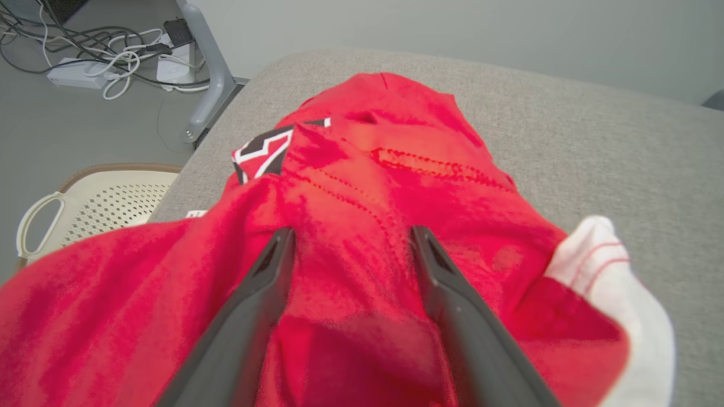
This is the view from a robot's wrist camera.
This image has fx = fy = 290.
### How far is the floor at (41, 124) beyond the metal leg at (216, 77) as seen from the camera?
0.120 m

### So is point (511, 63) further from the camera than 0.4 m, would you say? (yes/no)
yes

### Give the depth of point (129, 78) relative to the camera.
0.854 m

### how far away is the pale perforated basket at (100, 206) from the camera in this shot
0.530 m

